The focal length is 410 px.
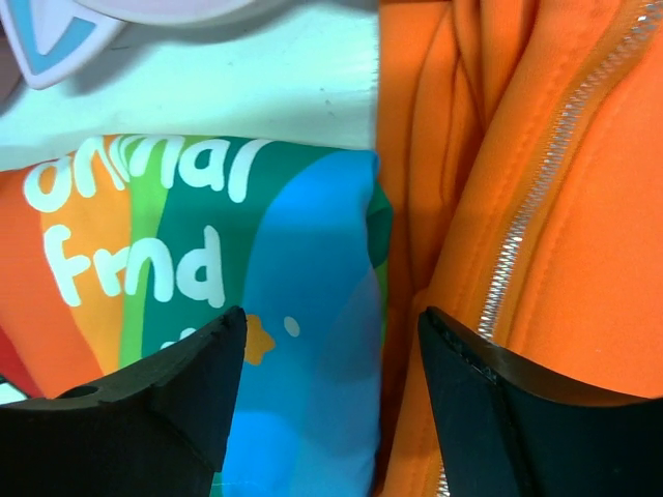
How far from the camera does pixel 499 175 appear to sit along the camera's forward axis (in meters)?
0.12

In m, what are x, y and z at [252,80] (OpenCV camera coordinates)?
(-0.035, -0.072, 0.171)

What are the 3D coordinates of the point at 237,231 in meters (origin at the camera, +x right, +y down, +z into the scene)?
(-0.034, -0.007, 0.139)

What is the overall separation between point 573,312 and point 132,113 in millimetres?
200

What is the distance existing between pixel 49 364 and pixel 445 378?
0.599ft

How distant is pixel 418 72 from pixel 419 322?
0.09m

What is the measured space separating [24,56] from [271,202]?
11.8 centimetres

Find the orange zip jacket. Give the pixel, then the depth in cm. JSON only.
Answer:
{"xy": [580, 259], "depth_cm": 13.0}

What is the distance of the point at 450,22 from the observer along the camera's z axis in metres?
0.13

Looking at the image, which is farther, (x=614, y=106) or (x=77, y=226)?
(x=77, y=226)

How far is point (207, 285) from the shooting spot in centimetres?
14.8

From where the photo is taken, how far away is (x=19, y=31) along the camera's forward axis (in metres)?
0.15

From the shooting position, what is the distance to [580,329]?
13.6cm

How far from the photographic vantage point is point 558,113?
11.4cm

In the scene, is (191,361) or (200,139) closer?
(191,361)

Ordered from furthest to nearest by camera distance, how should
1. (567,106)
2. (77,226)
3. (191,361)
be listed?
1. (77,226)
2. (567,106)
3. (191,361)

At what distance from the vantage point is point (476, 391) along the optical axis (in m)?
0.09

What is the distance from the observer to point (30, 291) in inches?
6.83
